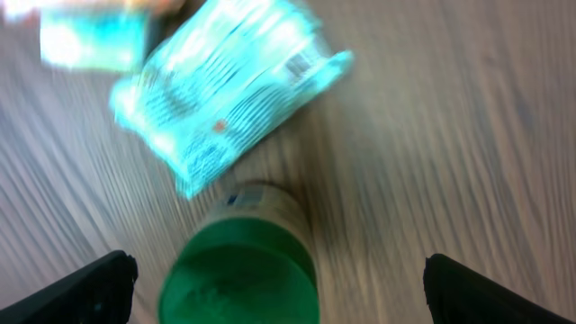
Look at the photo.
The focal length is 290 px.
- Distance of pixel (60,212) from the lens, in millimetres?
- 197 mm
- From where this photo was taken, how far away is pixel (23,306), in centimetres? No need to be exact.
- 6 cm
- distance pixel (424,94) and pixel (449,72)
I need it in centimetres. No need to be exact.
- 2 cm
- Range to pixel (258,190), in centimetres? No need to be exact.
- 18 cm
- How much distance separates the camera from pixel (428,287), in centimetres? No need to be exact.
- 9 cm
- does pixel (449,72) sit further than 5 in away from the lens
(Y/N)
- Y
